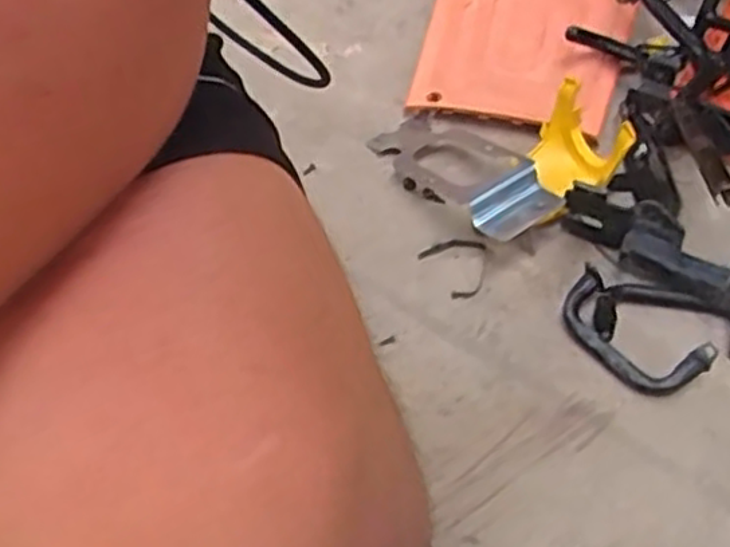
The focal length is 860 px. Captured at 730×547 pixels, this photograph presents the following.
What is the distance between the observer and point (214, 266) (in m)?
0.210

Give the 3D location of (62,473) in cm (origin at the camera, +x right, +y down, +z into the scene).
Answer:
(-6.5, 4.3, 18.8)

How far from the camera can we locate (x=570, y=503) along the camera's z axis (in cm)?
71.8

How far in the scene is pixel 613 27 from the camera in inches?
41.56

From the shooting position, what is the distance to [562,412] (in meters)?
0.769

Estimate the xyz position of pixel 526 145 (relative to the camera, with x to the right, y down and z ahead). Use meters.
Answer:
(0.186, -0.146, 0.970)

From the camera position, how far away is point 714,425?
29.11 inches

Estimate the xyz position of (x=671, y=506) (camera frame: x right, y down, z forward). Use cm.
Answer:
(25.5, 19.3, 69.7)

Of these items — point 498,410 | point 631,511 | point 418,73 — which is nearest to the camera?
point 631,511

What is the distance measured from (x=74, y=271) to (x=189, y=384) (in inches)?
1.52

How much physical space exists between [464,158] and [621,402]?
0.346 metres

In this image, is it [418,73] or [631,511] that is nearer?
[631,511]

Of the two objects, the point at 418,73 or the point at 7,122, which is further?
the point at 418,73

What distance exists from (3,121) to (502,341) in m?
0.700

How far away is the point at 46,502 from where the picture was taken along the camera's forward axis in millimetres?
189

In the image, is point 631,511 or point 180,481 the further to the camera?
point 631,511

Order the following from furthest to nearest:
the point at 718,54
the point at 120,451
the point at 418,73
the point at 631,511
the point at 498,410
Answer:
1. the point at 418,73
2. the point at 718,54
3. the point at 498,410
4. the point at 631,511
5. the point at 120,451

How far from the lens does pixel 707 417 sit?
0.744 m

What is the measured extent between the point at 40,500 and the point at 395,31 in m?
1.023

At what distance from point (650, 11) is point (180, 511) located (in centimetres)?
99.5

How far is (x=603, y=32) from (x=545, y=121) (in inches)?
7.13

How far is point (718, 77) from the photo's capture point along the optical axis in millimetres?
956

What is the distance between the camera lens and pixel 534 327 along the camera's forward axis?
2.705 feet
